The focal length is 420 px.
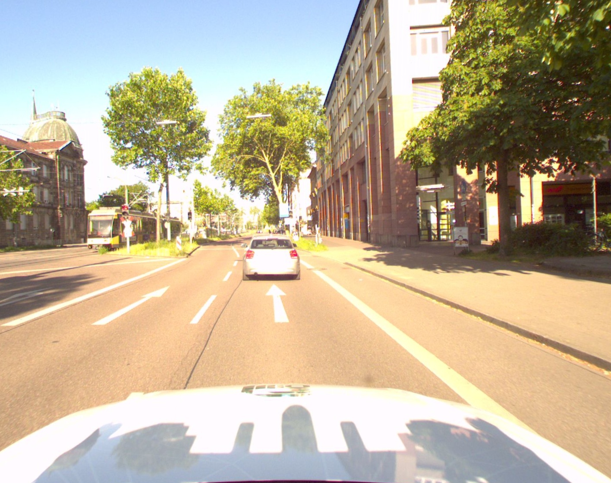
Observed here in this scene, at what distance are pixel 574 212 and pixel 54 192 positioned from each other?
7689 centimetres

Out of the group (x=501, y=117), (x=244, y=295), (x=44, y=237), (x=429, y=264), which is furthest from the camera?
(x=44, y=237)

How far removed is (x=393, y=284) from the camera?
1190cm

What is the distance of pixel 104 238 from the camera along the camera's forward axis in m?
29.9

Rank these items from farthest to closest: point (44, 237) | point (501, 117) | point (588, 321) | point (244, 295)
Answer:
point (44, 237) → point (501, 117) → point (244, 295) → point (588, 321)

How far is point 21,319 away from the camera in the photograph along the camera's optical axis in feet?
23.2

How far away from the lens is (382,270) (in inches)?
577

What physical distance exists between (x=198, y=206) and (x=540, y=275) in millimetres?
50927

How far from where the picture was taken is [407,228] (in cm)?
2686

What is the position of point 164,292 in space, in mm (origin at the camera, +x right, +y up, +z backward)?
(-3553, -1265, -10227)

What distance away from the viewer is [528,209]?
26.8 metres

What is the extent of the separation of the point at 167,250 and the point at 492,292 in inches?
765

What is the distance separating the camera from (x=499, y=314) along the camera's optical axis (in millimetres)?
7085

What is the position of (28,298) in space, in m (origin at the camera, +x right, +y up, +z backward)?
(-6.52, -1.33, -9.33)

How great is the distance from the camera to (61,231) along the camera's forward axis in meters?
73.3

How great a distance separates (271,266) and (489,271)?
640 centimetres

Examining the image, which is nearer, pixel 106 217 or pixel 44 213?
pixel 106 217

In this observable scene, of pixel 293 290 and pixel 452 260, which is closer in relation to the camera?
pixel 293 290

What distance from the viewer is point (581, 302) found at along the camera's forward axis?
25.3 ft

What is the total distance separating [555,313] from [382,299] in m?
3.26

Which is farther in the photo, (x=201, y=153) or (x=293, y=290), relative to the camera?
(x=201, y=153)

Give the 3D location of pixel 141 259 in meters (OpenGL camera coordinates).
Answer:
(-9.22, -0.96, -22.68)

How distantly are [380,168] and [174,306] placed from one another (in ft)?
80.0
